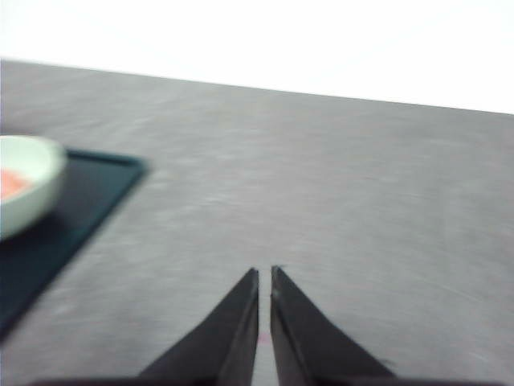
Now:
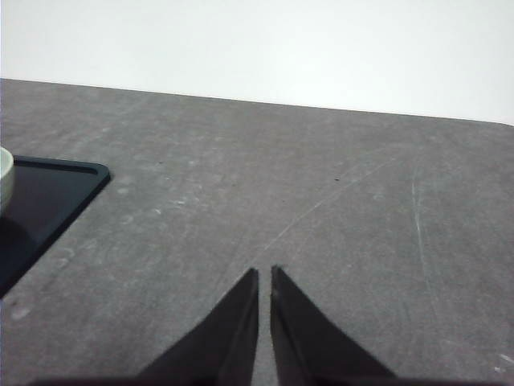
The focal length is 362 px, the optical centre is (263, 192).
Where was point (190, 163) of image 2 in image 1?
[224, 158]
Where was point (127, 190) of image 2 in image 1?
[162, 185]
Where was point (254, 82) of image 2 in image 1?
[290, 70]
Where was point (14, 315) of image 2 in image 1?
[51, 311]
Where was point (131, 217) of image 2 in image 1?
[164, 214]
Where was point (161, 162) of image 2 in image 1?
[194, 155]
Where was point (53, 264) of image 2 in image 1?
[90, 259]
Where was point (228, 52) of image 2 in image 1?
[265, 39]
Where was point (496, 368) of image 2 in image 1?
out of view
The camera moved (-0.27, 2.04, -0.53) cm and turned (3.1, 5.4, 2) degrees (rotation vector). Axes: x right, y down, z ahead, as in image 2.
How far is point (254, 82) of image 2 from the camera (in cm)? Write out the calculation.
In image 1: (290, 70)
Lens distortion: small
With the camera's turn undone = (290, 70) rotated by (-3.1, -5.4, -2) degrees = (252, 91)
Disparity in y = 91 - 82 = 9 px, too small to triangulate
Estimated depth ≈ 69.7 cm
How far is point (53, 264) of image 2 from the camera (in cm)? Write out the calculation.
In image 1: (90, 259)
Lens distortion: small
With the camera's turn undone = (90, 259) rotated by (-3.1, -5.4, -2) degrees = (46, 291)
Disparity in y = 291 - 264 = 27 px
Pixels from centre = 291 - 192 = 99 px
Depth = (focal length · move down - pixels from centre · move ahead) / disparity = (362 · 2.04 - 99 · (-0.53)) / 27 = (738.48 - (-52.47)) / 27 = 790.95 / 27 = 29.3 cm
